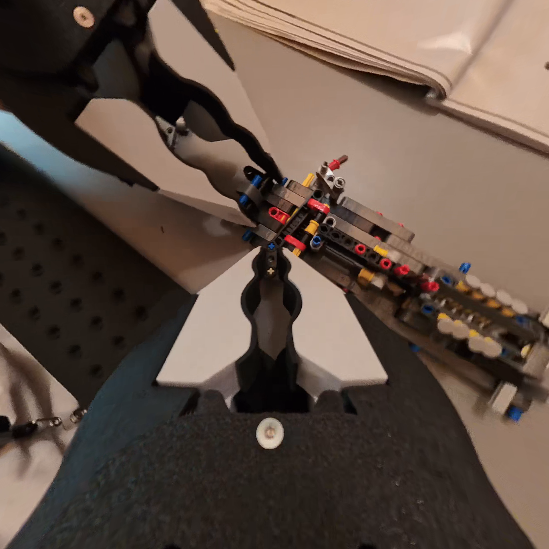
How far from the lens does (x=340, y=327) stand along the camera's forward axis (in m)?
0.080

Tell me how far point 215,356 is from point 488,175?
21.9 cm

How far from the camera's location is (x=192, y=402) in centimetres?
6.0

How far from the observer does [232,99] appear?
0.129 m

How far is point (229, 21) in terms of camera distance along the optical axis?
21.1cm

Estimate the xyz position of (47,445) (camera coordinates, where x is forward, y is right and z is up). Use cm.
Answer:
(14.7, -14.5, -10.9)

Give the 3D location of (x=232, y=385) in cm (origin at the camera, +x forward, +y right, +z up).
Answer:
(7.0, -1.3, -3.4)

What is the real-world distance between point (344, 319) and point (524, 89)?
0.235 metres

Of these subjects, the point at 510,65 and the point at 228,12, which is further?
the point at 228,12

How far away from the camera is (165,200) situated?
19.0cm

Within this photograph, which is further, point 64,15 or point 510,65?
point 510,65

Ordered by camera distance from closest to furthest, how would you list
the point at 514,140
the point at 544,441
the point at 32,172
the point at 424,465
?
the point at 424,465
the point at 544,441
the point at 514,140
the point at 32,172

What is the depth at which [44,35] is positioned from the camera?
0.087 m

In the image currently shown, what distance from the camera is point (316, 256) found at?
163 millimetres

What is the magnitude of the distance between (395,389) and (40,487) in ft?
0.667

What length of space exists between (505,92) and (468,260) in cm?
13.0

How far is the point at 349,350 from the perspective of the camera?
2.84 inches
